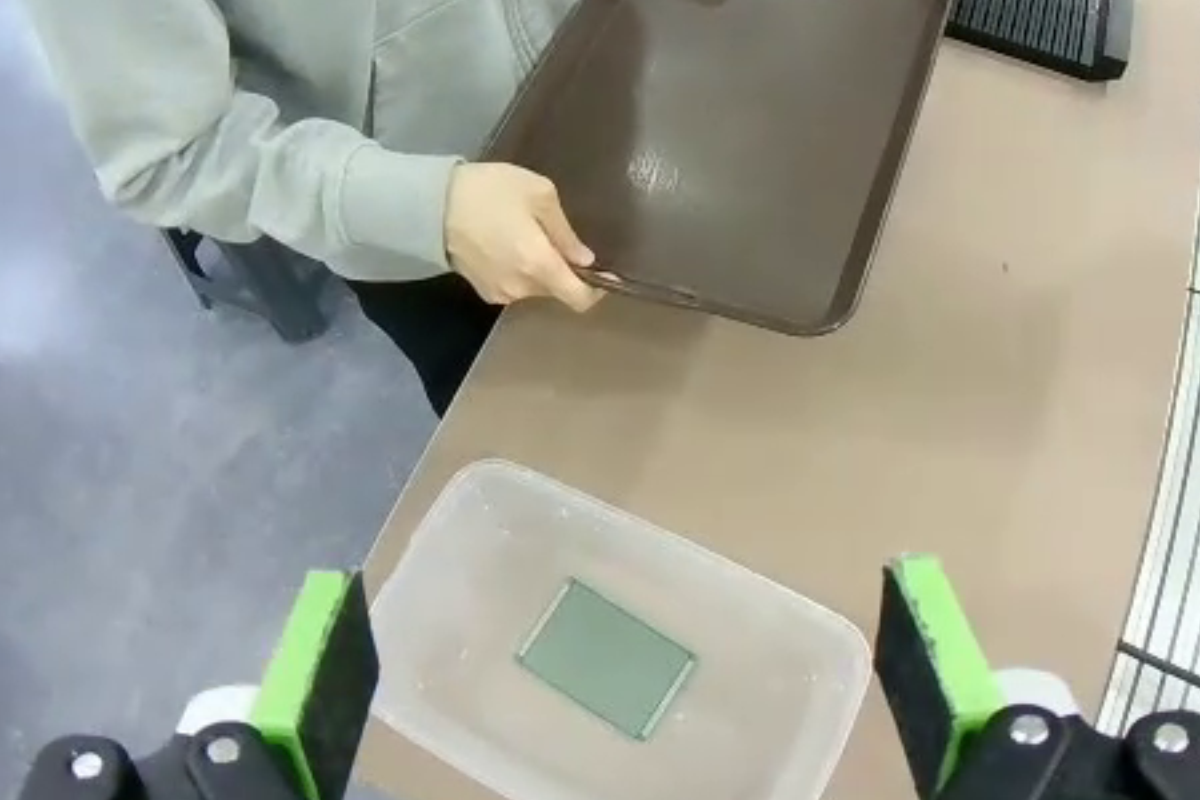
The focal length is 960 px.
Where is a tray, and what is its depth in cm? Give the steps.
Pixel: (716, 113)
Edges: (551, 42), (901, 155)
Span in pixels = sqrt((901 - 551)**2 + (155 - 42)**2) = 368 px
Physical span ~ 28.3 cm
Distance from the camera = focal length * physical span / span in pixels = 960 * 28.3 / 368 = 73.8 cm
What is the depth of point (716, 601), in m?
0.715
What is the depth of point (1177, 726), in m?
0.093
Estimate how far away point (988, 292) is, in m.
0.835
